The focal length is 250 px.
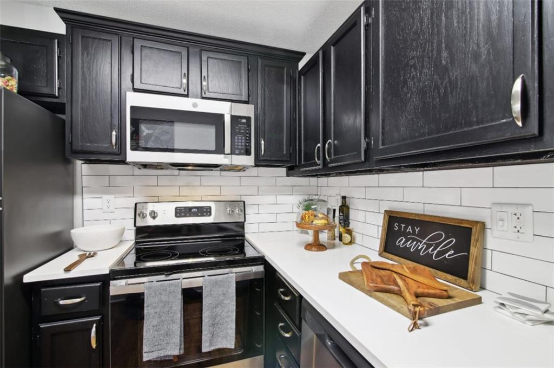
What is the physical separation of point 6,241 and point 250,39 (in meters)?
1.89

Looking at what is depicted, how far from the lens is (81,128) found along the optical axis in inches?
57.4

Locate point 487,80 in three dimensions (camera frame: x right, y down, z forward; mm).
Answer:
(552, -271, 645)

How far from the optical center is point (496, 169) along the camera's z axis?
36.6 inches

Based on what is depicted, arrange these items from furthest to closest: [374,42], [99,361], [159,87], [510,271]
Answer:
[159,87] → [99,361] → [374,42] → [510,271]

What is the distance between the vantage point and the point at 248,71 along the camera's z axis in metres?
1.75

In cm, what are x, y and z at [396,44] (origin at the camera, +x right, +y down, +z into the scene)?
(46, -54, 95)

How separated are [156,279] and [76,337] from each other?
45 centimetres

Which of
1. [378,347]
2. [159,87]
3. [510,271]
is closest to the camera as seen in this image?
[378,347]

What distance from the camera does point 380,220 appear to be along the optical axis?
4.98ft

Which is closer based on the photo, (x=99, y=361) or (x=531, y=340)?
(x=531, y=340)

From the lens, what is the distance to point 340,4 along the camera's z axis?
1486 mm

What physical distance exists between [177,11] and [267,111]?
832 millimetres

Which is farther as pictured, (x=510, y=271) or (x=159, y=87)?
(x=159, y=87)

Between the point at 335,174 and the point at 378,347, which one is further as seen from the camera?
the point at 335,174

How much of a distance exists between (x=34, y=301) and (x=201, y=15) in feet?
6.11

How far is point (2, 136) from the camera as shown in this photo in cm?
110

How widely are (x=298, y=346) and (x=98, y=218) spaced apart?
5.28ft

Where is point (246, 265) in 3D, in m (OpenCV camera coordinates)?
(-0.19, 0.51, 1.53)

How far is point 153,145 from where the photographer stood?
1517 mm

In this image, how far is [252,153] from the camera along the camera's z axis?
5.61ft

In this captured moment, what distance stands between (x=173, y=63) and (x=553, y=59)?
174 centimetres

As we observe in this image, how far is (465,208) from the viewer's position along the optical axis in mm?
1040
